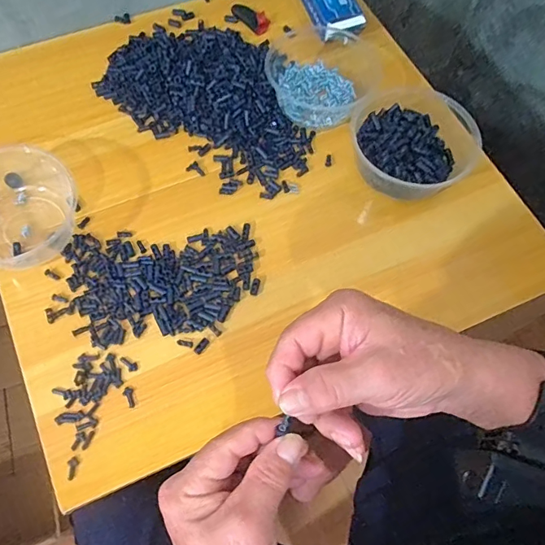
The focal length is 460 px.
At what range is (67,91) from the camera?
602 millimetres

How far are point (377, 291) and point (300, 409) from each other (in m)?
0.282

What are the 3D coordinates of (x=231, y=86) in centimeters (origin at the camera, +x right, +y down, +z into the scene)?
(-5.2, -22.7, 58.7)

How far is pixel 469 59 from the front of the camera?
979 millimetres

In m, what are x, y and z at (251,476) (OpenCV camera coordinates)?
(-0.012, 0.118, 0.259)

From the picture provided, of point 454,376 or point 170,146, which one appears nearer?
point 454,376

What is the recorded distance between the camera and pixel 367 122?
1.833 ft

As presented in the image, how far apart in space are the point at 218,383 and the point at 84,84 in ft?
1.413

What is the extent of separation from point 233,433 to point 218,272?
25.5 cm

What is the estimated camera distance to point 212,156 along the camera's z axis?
57.1 cm

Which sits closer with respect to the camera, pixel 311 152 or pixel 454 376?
pixel 454 376

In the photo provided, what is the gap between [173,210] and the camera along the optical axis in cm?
53.4

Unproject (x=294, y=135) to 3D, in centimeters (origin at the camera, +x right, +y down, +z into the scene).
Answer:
(2.5, -16.8, 59.0)

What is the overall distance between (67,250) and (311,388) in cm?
36.2

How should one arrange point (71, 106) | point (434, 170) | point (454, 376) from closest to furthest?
point (454, 376)
point (434, 170)
point (71, 106)

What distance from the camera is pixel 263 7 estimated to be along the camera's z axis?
2.259 feet

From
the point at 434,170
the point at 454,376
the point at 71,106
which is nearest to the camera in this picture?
the point at 454,376

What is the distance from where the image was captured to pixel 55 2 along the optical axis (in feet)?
2.017

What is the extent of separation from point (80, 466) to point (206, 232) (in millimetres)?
273

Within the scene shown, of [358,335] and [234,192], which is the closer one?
[358,335]

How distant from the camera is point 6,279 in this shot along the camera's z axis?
483 millimetres

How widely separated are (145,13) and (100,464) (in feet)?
1.987

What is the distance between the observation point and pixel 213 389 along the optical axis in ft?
1.476
